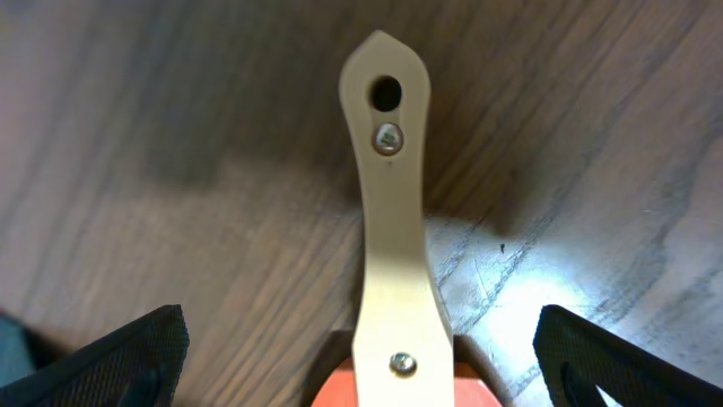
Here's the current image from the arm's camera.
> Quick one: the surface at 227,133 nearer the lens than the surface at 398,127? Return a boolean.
false
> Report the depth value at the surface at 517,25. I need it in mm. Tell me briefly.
104 mm.
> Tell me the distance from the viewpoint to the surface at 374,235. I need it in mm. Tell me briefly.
114 mm from the camera.
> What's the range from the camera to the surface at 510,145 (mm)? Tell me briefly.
113 mm, roughly.
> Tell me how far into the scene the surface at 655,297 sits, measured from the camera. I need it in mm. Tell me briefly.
I'd say 115 mm.
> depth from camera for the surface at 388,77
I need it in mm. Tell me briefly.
Approximately 106 mm.
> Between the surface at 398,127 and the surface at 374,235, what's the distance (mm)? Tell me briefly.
About 34 mm.
